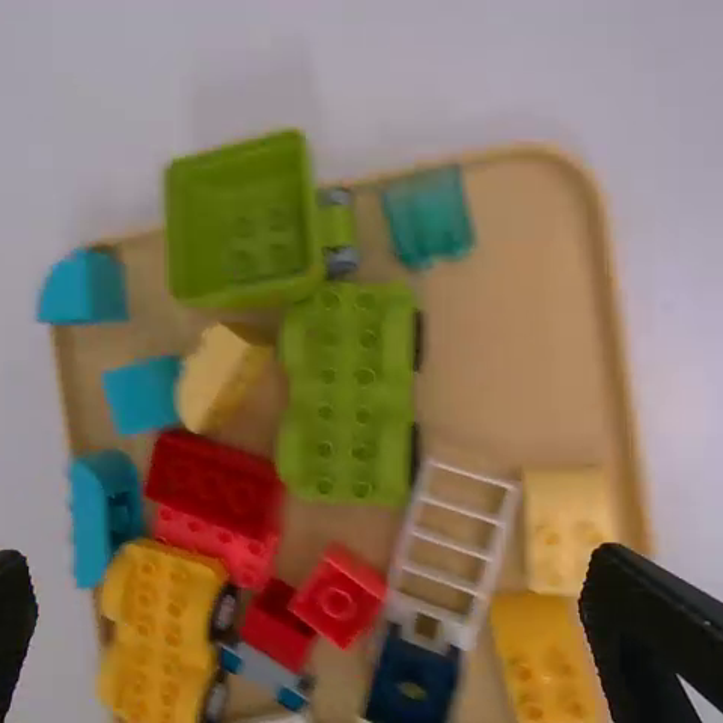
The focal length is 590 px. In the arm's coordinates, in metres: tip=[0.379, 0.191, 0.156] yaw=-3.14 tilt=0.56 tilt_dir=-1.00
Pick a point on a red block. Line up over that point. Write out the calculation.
Red block: at (211, 485)
Going straight down, the gripper lands at: (437, 445)
Error right in the image ≈ -0.100 m
Error up in the image ≈ -0.019 m
Image right, in the arm's axes = (cos(yaw), sin(yaw)) = (cos(-3.14), sin(-3.14)) = (-1.000, -0.002)
Image up, in the arm's axes = (-sin(yaw), cos(yaw)) = (0.002, -1.000)
Move = error right × image right + error up × image up = -0.100 × (-1.000, -0.002) + (-0.019) × (0.002, -1.000) = (0.100, 0.019) m
Target = tip + move = (0.379, 0.191) + (0.100, 0.019) = (0.479, 0.210) m
Length of the move = √(0.100² + 0.019²) = 0.102 m
Lined up before the move (within 0.02 m)? 0.102 ≥ 0.02, so no
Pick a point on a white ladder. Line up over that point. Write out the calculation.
White ladder: at (452, 527)
Going straight down, the gripper lands at: (437, 445)
Error right in the image ≈ 0.007 m
Error up in the image ≈ -0.036 m
Image right, in the arm's axes = (cos(yaw), sin(yaw)) = (cos(-3.14), sin(-3.14)) = (-1.000, -0.002)
Image up, in the arm's axes = (-sin(yaw), cos(yaw)) = (0.002, -1.000)
Move = error right × image right + error up × image up = 0.007 × (-1.000, -0.002) + (-0.036) × (0.002, -1.000) = (-0.007, 0.036) m
Target = tip + move = (0.379, 0.191) + (-0.007, 0.036) = (0.372, 0.227) m
Length of the move = √((-0.007)² + 0.036²) = 0.037 m
Lined up before the move (within 0.02 m)? 0.037 ≥ 0.02, so no
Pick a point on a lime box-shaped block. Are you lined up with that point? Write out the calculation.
Lime box-shaped block: at (241, 219)
Going straight down, the gripper lands at: (437, 445)
Error right in the image ≈ -0.080 m
Error up in the image ≈ 0.100 m
Image right, in the arm's axes = (cos(yaw), sin(yaw)) = (cos(-3.14), sin(-3.14)) = (-1.000, -0.002)
Image up, in the arm's axes = (-sin(yaw), cos(yaw)) = (0.002, -1.000)
Move = error right × image right + error up × image up = -0.080 × (-1.000, -0.002) + 0.100 × (0.002, -1.000) = (0.080, -0.100) m
Target = tip + move = (0.379, 0.191) + (0.080, -0.100) = (0.459, 0.091) m
Length of the move = √(0.080² + (-0.100)²) = 0.128 m
Lined up (within 0.02 m)? 0.128 ≥ 0.02, so no
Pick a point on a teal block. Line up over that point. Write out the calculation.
Teal block: at (430, 216)
Going straight down, the gripper lands at: (437, 445)
Error right in the image ≈ 0.000 m
Error up in the image ≈ 0.098 m
Image right, in the arm's axes = (cos(yaw), sin(yaw)) = (cos(-3.14), sin(-3.14)) = (-1.000, -0.002)
Image up, in the arm's axes = (-sin(yaw), cos(yaw)) = (0.002, -1.000)
Move = error right × image right + error up × image up = 0.000 × (-1.000, -0.002) + 0.098 × (0.002, -1.000) = (0.000, -0.098) m
Target = tip + move = (0.379, 0.191) + (0.000, -0.098) = (0.379, 0.093) m
Length of the move = √(0.000² + (-0.098)²) = 0.098 m
Lined up before the move (within 0.02 m)? 0.098 ≥ 0.02, so no
